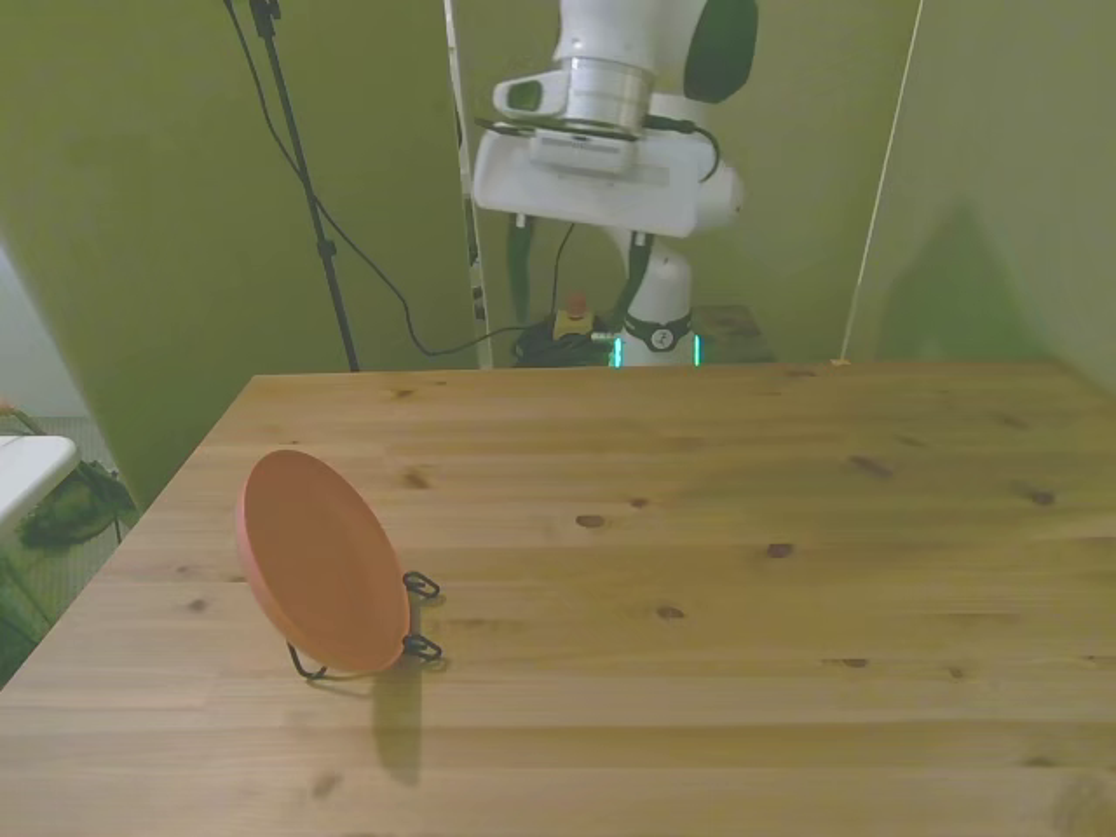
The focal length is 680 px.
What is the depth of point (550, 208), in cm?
59.7
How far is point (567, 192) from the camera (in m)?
0.590
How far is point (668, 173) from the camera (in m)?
0.574
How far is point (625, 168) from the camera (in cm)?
57.9
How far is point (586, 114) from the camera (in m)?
0.548
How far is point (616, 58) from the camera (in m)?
0.541
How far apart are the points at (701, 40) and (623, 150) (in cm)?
12.9
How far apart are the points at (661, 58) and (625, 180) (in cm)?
13.0
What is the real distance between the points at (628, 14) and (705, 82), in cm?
11.9
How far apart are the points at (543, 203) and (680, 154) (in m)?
0.123
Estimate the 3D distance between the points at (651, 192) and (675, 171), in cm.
2.6
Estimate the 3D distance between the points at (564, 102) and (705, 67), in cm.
14.9
